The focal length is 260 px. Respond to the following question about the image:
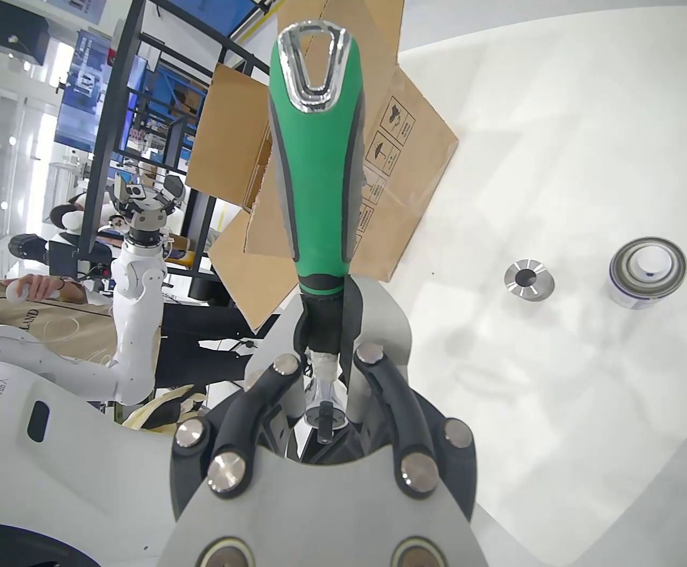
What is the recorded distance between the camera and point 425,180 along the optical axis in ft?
1.225

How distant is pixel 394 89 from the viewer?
275mm

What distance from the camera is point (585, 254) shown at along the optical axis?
0.253 m

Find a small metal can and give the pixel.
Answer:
(641,275)

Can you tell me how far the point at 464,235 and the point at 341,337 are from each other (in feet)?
1.023

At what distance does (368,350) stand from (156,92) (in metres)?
4.658

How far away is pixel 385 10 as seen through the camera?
260 millimetres

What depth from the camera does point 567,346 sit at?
258 mm

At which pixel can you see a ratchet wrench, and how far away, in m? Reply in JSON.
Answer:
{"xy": [317, 161], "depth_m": 0.075}

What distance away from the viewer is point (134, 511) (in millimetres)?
340

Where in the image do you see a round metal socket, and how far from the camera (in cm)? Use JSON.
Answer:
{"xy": [528, 278], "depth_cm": 25.3}

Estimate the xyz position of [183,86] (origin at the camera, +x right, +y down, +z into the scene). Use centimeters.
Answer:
(-200.7, -276.3, 336.7)

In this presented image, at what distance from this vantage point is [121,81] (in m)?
0.724

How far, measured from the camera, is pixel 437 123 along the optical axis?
0.333 m

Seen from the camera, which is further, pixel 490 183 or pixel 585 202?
pixel 490 183

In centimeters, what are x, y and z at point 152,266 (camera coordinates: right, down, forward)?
(-43.4, -5.0, 63.1)

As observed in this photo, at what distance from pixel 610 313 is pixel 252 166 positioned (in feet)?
1.947

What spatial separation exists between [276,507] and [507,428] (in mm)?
343

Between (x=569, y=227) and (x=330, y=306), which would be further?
(x=569, y=227)
